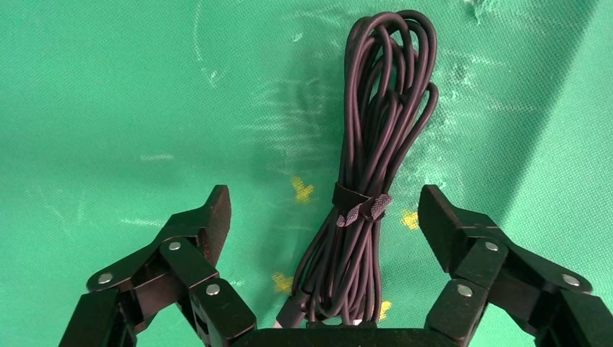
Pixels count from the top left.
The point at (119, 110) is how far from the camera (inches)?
That's 6.6 inches.
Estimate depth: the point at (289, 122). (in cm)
Roughly 16.7 centimetres.
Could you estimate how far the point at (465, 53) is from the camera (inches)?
Somewhere near 6.1 inches.
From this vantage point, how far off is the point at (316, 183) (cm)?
17.6 centimetres from the camera.
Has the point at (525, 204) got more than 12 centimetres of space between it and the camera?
Yep.
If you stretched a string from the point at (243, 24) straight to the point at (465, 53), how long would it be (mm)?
It's about 111 millimetres.
